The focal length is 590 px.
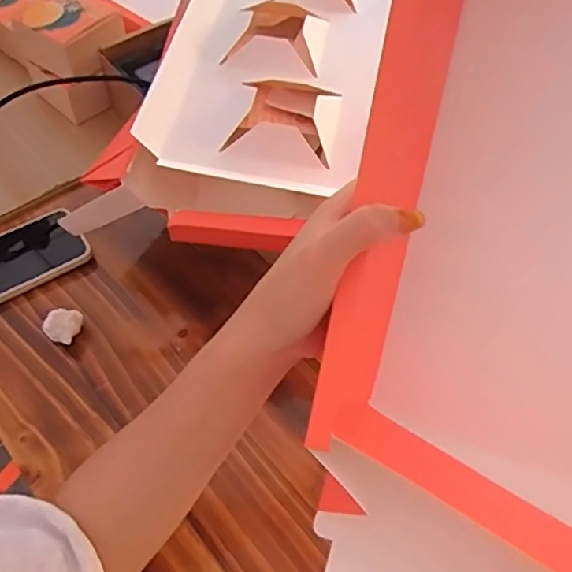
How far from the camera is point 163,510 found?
358mm

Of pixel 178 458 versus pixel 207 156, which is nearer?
pixel 178 458

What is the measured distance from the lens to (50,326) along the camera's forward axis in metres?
0.531

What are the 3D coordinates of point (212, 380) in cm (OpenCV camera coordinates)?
(-3.9, 5.0, 31.7)

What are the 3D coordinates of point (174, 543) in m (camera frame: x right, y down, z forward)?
(-0.083, 0.191, 0.441)

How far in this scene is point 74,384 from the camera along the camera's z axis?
1.710 ft

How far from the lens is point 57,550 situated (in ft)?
1.151

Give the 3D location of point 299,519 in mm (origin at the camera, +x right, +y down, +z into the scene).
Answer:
(10, 183, 463)

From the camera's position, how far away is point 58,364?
1.745 ft

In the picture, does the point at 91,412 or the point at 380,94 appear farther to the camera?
the point at 91,412

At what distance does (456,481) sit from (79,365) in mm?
354

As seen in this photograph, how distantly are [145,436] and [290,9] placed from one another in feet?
1.350

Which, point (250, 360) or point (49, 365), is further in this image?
point (49, 365)

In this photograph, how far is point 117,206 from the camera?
1.557 feet

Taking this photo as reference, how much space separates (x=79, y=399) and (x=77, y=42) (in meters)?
0.395

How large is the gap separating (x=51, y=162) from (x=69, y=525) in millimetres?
475

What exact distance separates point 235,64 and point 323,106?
10.2 cm

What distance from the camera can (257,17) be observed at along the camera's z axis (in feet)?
1.795

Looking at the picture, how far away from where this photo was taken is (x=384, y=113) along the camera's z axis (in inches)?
10.45

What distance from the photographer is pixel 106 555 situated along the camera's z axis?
0.363m

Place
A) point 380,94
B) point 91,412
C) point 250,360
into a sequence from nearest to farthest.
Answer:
point 380,94, point 250,360, point 91,412

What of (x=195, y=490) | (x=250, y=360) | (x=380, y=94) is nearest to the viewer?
(x=380, y=94)

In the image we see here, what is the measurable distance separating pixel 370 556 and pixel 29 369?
0.360m
